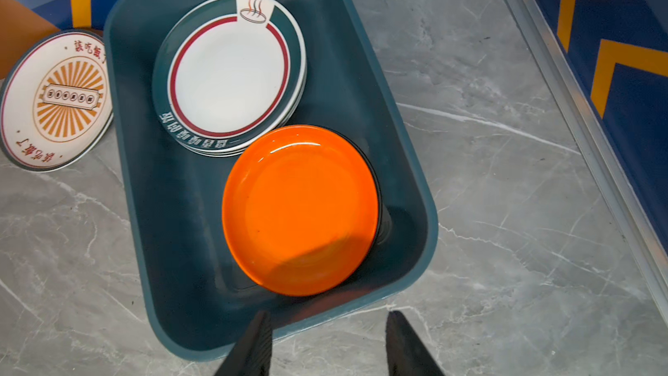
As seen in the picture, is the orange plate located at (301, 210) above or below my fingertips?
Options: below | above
above
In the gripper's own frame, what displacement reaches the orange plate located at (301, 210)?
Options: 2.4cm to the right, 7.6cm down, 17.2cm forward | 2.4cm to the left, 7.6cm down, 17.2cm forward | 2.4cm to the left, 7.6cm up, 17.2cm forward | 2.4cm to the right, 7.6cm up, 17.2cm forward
2.4cm to the left, 7.6cm down, 17.2cm forward
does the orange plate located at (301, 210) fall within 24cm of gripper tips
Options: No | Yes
Yes
